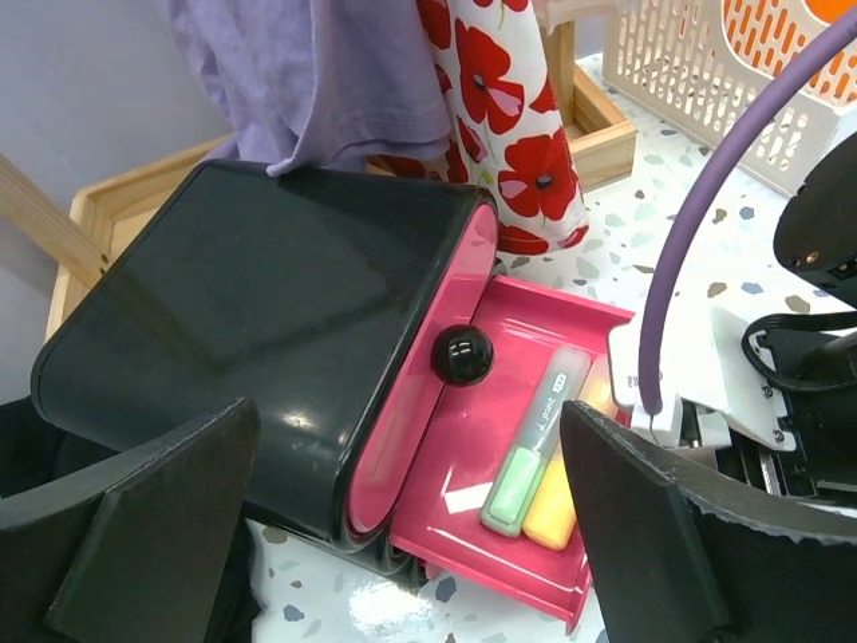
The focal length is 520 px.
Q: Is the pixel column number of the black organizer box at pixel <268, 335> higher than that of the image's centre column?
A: No.
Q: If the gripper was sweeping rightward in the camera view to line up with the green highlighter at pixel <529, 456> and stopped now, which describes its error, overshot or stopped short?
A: Stopped short.
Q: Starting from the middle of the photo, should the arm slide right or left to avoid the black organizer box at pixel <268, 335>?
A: Right.
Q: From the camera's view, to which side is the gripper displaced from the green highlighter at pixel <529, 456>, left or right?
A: Left.
